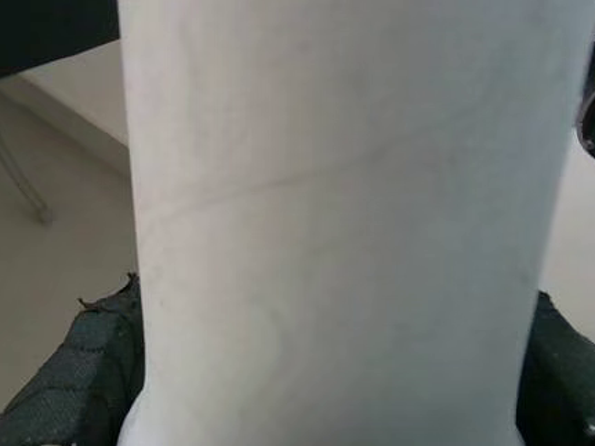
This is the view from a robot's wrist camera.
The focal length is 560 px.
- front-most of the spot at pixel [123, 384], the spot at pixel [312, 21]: the spot at pixel [312, 21]
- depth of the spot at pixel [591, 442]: 6 cm
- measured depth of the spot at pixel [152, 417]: 6 cm
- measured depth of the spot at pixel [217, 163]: 6 cm
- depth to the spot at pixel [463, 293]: 6 cm
